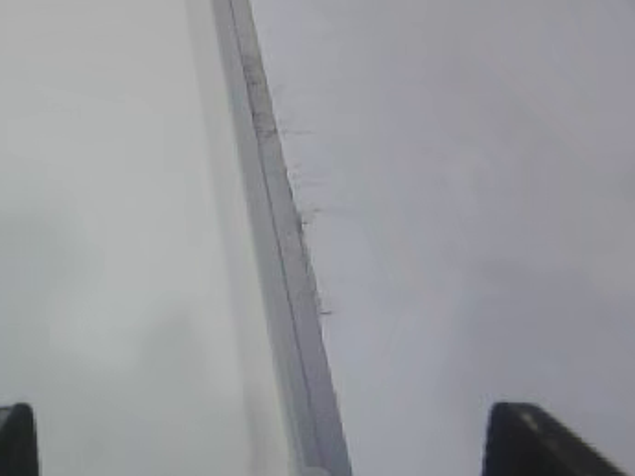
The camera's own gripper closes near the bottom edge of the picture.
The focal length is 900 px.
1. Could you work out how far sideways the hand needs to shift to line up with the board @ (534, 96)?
Right 13.9 cm.
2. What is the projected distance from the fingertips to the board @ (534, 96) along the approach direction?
34.1 cm.
